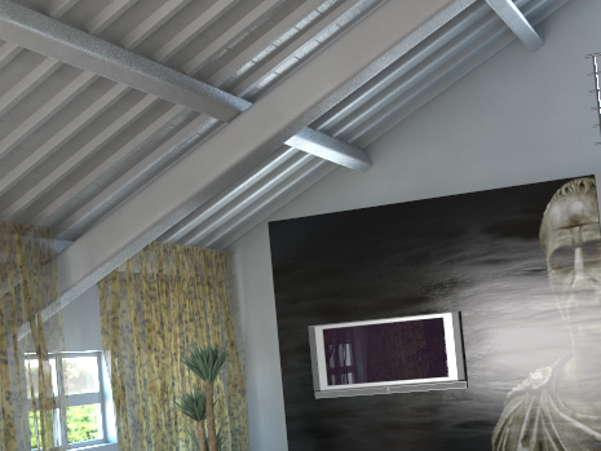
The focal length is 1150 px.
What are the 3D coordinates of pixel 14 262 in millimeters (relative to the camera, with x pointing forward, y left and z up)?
(13316, 3368, -436)

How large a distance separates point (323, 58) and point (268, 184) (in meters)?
2.83

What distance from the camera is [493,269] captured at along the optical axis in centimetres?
959

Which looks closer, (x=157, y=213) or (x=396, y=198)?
(x=157, y=213)

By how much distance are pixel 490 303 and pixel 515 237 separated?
1.88 feet

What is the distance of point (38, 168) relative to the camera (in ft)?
27.6

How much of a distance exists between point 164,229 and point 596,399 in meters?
3.69

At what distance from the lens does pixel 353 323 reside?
9.95 metres

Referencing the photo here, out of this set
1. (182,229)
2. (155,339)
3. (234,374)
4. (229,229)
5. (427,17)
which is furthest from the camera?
(234,374)

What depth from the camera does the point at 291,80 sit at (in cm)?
864

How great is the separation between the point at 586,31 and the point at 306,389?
4.30m

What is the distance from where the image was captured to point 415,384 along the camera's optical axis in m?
9.70

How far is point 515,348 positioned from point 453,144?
2.75 m

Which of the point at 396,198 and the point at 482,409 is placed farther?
the point at 396,198

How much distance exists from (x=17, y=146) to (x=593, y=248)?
4.57 metres

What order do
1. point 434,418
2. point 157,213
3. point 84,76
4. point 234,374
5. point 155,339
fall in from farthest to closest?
point 234,374
point 155,339
point 434,418
point 157,213
point 84,76

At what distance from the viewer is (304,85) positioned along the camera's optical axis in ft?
28.2

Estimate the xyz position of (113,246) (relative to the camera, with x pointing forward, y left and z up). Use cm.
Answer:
(911, 150, -16)

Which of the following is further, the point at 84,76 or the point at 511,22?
the point at 511,22

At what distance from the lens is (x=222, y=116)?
28.5 ft

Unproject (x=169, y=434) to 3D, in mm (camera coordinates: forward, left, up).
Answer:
(16533, 1906, -3061)

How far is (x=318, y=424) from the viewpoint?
1004cm

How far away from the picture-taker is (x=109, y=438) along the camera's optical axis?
37.0 ft
